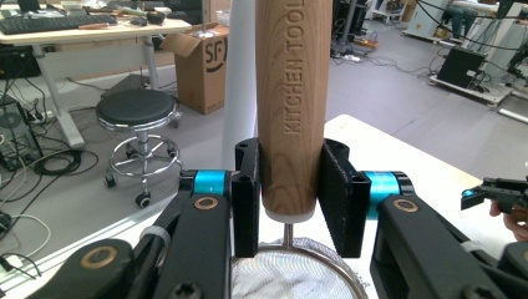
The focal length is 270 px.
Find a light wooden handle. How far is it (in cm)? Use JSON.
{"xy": [294, 21], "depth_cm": 8.5}
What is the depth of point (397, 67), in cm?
348.8
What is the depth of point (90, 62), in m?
1.71
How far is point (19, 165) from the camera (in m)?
1.40
